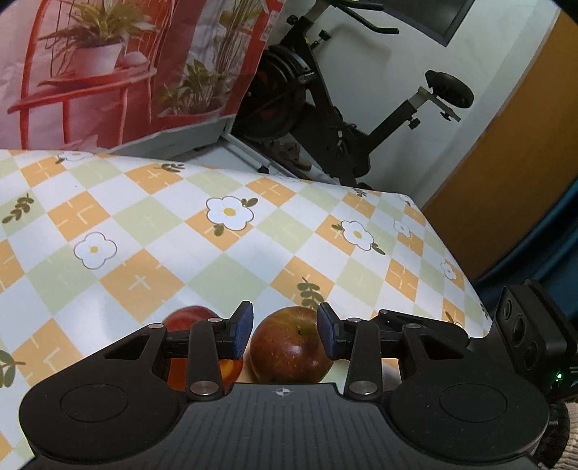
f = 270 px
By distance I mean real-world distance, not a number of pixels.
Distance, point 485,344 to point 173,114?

Close to 100.5cm.

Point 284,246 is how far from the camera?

30.1cm from the camera.

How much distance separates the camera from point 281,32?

Close to 93.3cm.

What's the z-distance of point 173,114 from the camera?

The camera is 81.5cm from point 173,114.

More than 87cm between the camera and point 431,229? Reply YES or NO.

NO

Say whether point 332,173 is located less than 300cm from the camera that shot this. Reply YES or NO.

YES

